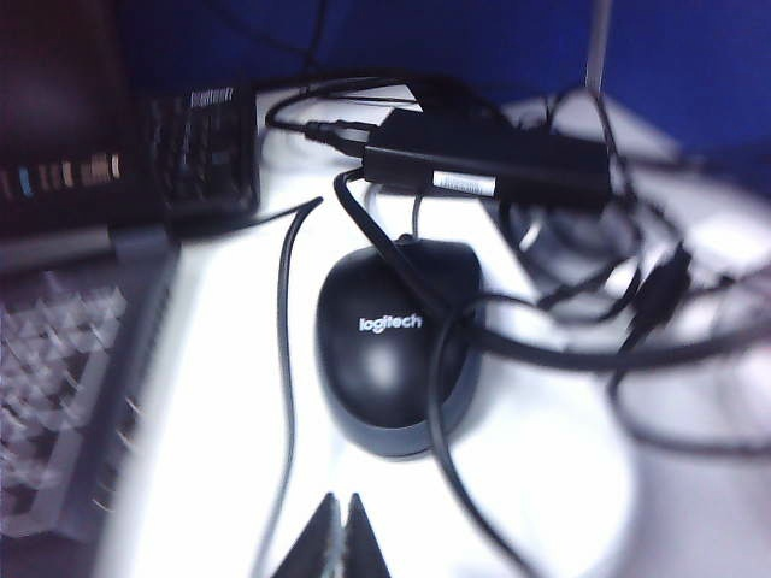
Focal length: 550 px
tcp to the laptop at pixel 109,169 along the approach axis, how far Approx. 16.5cm.
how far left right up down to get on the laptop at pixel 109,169 11.7cm left and 0.1cm up.
